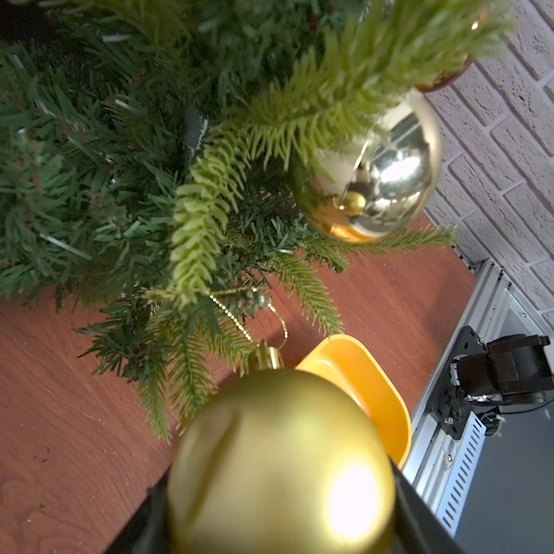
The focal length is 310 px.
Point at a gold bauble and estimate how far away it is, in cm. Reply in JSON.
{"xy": [279, 481], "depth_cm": 6.3}
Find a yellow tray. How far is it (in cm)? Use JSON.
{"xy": [341, 360], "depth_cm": 42.9}
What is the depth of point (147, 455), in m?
0.315
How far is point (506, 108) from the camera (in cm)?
55.7
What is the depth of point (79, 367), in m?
0.313
